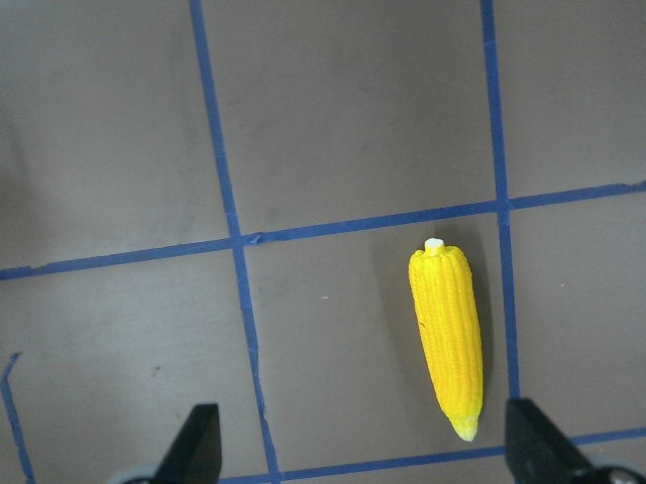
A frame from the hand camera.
The side of the gripper that the corn at column 449, row 329 is on is the right.
The along-axis distance from the fingertips to the corn at column 449, row 329 works out to twenty-two centimetres.
